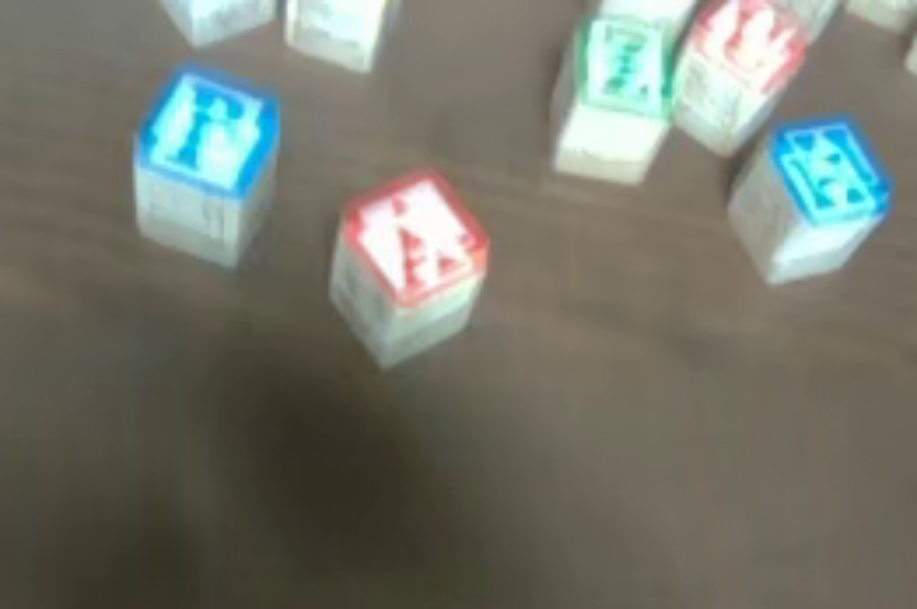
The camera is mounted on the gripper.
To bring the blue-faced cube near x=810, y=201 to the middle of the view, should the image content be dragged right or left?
left
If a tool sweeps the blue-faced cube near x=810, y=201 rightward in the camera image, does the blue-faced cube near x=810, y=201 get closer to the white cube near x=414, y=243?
no
